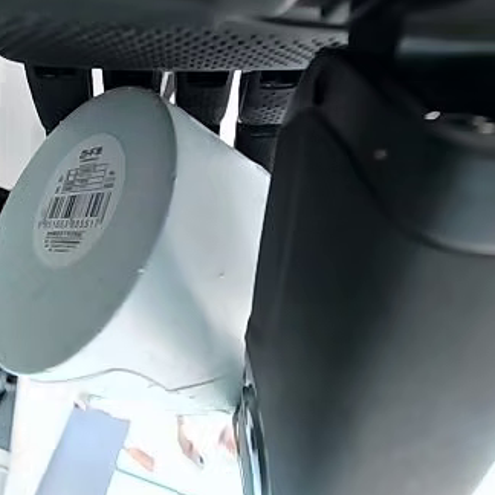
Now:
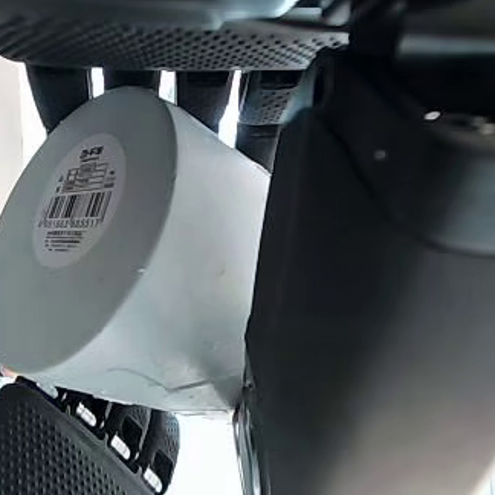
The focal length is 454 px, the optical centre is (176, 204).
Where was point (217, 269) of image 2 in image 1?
moved
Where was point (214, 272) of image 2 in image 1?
moved
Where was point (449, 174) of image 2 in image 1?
on the gripper
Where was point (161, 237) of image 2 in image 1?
moved
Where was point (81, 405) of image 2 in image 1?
out of view
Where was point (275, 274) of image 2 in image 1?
on the gripper
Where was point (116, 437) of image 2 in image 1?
out of view
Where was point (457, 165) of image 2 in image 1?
on the gripper
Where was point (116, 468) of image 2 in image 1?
out of view
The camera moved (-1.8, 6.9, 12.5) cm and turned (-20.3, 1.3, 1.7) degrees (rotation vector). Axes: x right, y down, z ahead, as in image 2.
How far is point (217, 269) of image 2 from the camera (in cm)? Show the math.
Same point in image 1: it moved, so can't triangulate
Depth by eye ~ 8.8 cm
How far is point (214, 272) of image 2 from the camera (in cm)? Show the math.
Same point in image 1: it moved, so can't triangulate
Depth by eye ~ 8.7 cm
